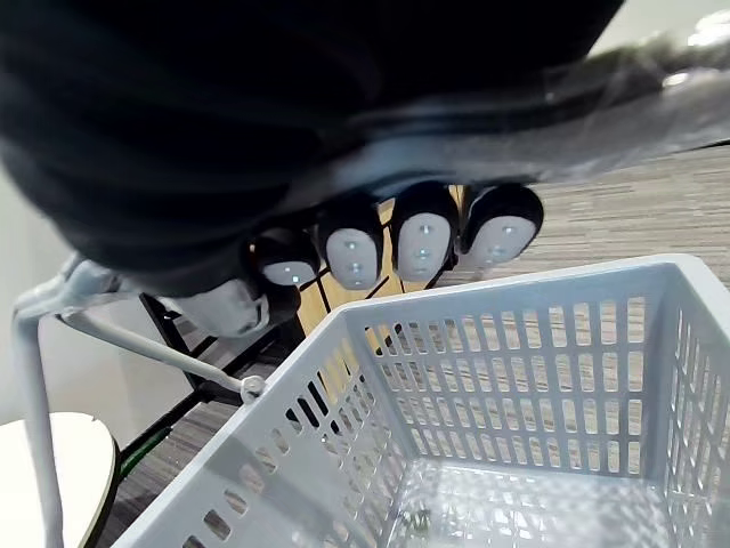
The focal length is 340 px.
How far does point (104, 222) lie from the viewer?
2.34 inches

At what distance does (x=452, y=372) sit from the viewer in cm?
30.8

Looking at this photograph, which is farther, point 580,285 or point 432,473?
point 432,473

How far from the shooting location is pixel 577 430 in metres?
0.281

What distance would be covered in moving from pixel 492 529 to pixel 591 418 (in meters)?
0.124

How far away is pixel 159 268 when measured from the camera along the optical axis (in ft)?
0.234

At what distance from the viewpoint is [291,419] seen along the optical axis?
266 mm

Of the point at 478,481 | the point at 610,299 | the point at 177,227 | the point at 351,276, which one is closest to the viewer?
the point at 177,227

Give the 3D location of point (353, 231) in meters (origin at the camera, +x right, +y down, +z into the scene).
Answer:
(-0.001, -0.013, 0.077)

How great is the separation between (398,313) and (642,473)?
0.228 meters

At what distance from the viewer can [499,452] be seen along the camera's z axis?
324 mm

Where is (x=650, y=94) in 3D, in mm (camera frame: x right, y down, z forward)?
(52, -34, 60)

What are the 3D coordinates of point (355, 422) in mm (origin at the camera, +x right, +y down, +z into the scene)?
(0, 126, 320)

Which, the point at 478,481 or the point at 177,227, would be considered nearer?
the point at 177,227

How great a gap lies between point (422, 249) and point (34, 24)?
75 millimetres

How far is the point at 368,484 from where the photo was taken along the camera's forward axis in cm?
31.6

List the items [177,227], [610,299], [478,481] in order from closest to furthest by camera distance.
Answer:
1. [177,227]
2. [610,299]
3. [478,481]

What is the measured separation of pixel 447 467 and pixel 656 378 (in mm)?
207

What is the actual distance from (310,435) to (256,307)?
213 millimetres

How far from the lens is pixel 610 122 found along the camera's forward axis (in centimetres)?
6.5

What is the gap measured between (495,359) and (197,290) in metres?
0.260

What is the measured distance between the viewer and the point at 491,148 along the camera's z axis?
0.066m

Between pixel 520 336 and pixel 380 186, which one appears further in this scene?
pixel 520 336
